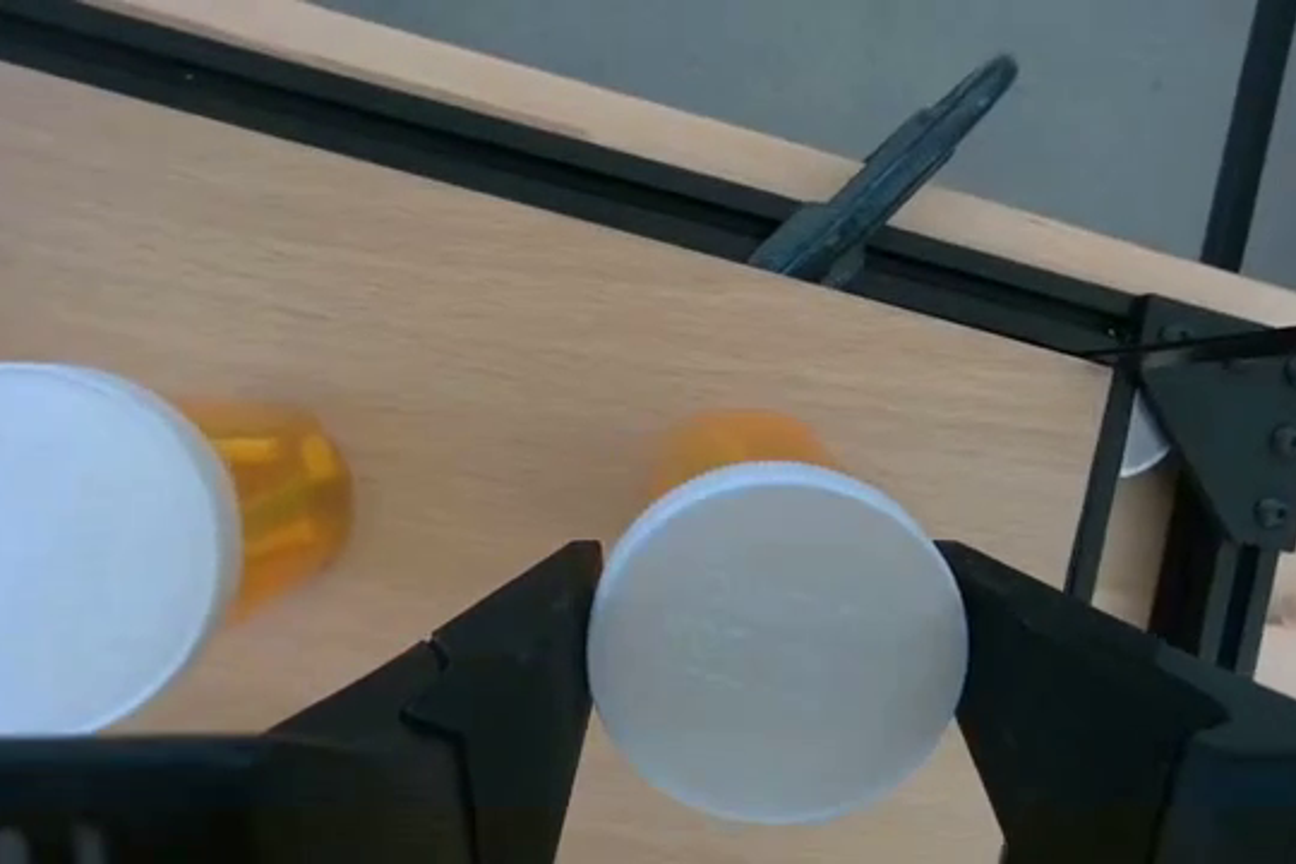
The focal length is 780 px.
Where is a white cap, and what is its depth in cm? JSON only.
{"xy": [778, 627], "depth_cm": 8.7}
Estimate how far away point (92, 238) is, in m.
0.154
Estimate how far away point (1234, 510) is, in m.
0.214
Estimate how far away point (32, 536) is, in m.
0.090
